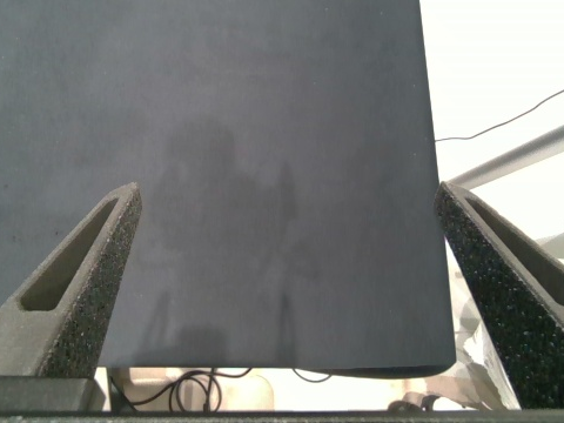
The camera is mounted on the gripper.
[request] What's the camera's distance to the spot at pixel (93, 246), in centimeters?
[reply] about 9.2 centimeters
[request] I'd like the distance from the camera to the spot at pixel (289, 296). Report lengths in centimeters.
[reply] about 34.5 centimeters
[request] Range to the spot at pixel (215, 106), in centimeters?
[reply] about 37.2 centimeters
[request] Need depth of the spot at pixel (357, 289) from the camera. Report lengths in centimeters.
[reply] about 36.4 centimeters
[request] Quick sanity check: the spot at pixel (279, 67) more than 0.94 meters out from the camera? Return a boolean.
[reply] false
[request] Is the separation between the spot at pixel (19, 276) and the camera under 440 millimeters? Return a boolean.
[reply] true
